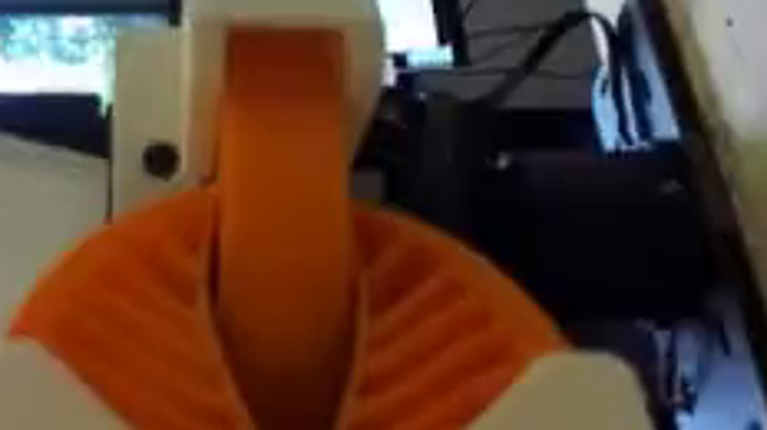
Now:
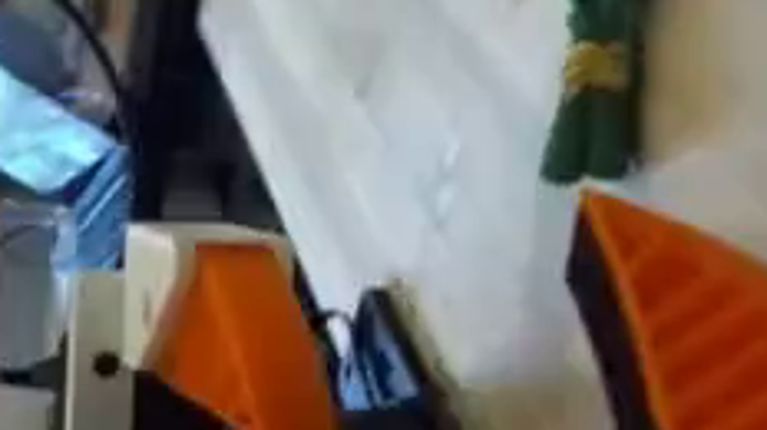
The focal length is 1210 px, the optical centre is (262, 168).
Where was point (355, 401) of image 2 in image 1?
[605, 130]
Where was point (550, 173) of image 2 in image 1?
out of view
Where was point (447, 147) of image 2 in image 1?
out of view
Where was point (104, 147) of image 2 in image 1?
out of view
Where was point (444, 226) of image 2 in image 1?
out of view
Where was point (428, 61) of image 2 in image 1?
out of view
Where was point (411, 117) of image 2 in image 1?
out of view
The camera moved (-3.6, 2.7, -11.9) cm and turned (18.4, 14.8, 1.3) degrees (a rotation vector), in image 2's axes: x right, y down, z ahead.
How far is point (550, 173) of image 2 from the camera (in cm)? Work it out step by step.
Match in image 1: out of view, so can't triangulate
Estimated depth ≈ 42.0 cm
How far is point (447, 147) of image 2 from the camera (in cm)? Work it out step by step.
Match in image 1: out of view, so can't triangulate
Estimated depth ≈ 57.3 cm
